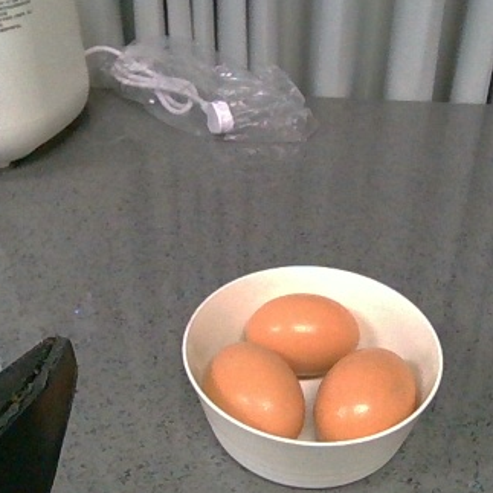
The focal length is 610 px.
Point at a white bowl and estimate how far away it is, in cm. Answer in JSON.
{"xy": [391, 322], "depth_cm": 31.1}
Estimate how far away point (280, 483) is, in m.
0.27
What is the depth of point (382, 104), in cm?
69.6
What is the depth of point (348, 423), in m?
0.25
